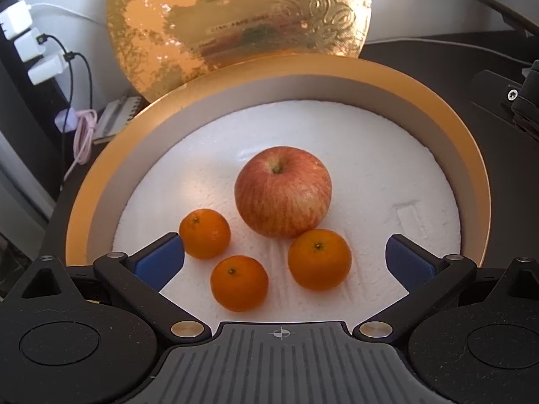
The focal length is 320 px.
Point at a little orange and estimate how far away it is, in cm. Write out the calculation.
Location: (320, 256)
Edge pixels: (287, 259), (351, 259)
Span in pixels = 351 − 287 = 64 px
Physical span ≈ 4.7 cm
Depth = focal length × physical span ÷ span in pixels = 320 × 4.7 ÷ 64 = 23.5 cm
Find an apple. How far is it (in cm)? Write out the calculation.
Location: (284, 188)
Edge pixels: (234, 192), (331, 192)
Span in pixels = 331 − 234 = 97 px
Physical span ≈ 7.7 cm
Depth = focal length × physical span ÷ span in pixels = 320 × 7.7 ÷ 97 = 25.4 cm
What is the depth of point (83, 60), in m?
0.473
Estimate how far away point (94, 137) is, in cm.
45.6
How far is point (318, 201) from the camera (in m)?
0.242
